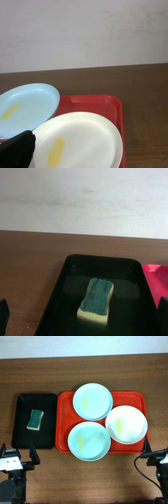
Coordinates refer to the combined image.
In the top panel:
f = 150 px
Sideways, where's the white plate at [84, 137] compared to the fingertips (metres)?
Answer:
Left: 0.045 m.
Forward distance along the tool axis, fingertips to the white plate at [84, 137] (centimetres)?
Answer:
16.1 cm.
